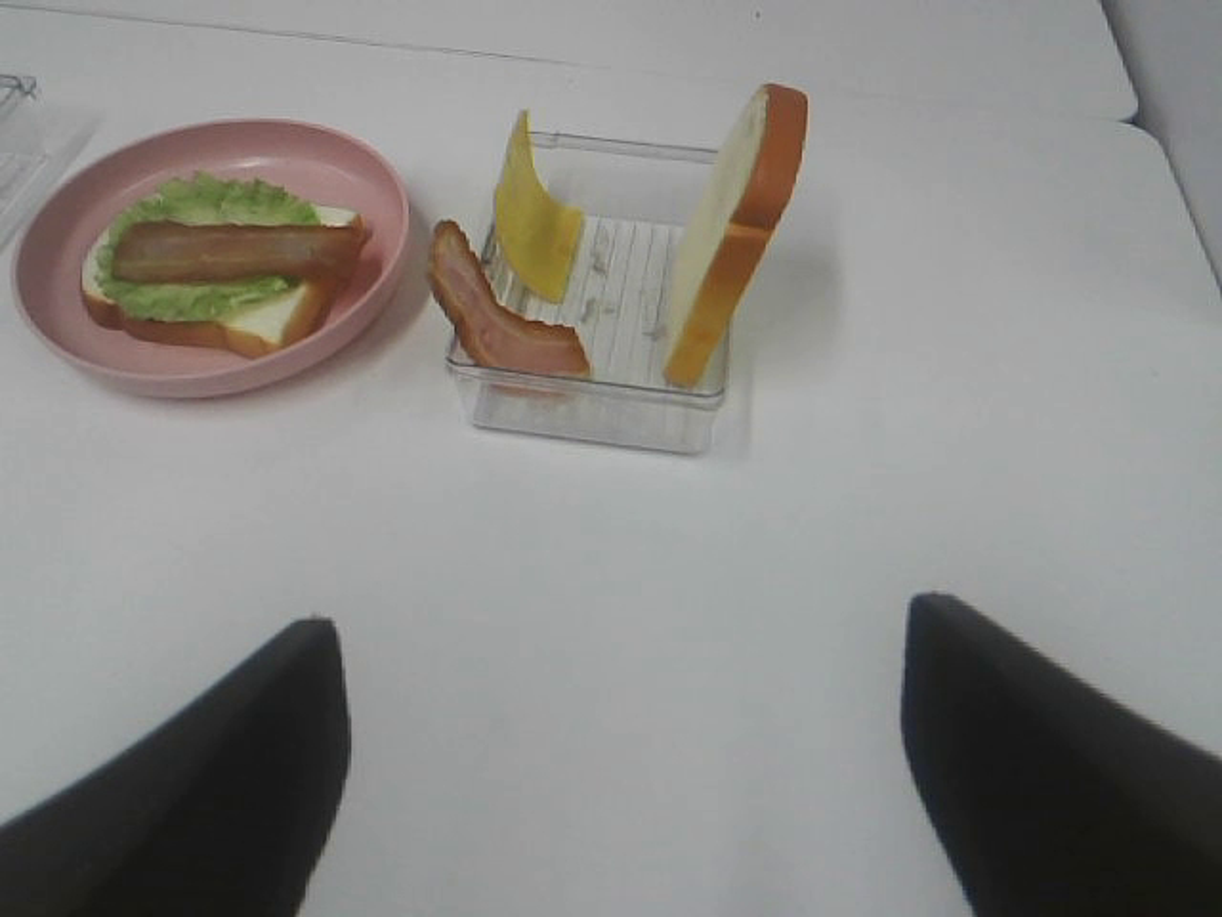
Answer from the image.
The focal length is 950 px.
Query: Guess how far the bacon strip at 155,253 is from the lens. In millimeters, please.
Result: 506 millimeters from the camera.
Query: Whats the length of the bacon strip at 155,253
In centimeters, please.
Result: Looks like 12.5 centimeters.
